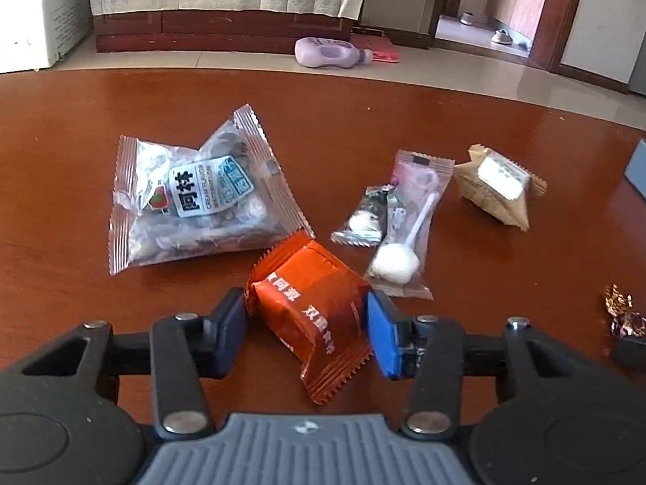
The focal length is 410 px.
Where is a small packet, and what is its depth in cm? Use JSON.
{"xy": [420, 178], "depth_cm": 22.9}
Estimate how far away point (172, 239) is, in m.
0.182
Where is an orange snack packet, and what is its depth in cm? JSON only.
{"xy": [304, 294], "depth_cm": 14.0}
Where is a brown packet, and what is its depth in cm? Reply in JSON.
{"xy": [491, 181], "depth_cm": 22.9}
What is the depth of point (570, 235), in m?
0.240
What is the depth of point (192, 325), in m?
0.110
